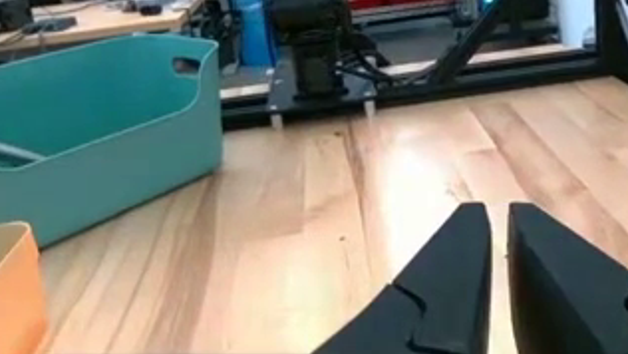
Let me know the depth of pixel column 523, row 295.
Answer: 8.6 cm.
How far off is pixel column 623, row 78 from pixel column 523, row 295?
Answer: 74.5 cm.
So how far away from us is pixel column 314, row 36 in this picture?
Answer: 73.4 cm.
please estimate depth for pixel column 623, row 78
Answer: 73.1 cm.
